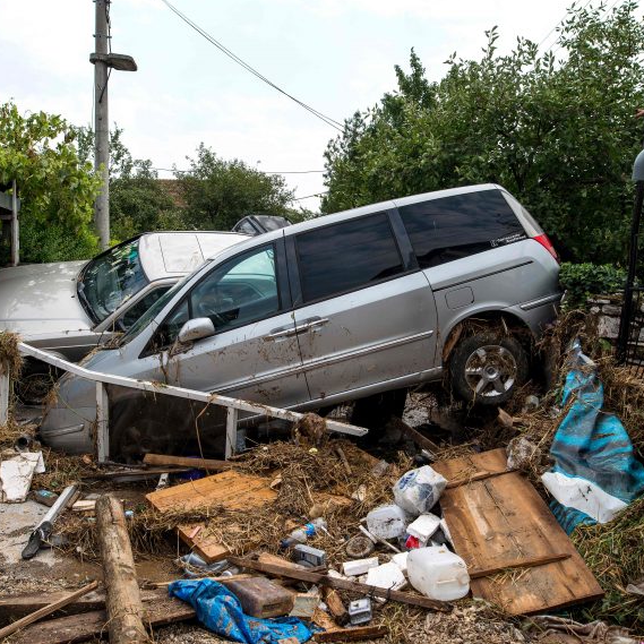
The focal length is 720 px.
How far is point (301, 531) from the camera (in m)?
4.94
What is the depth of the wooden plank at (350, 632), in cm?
383.2
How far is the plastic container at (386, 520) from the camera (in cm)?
494.1
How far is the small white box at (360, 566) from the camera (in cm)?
451.6
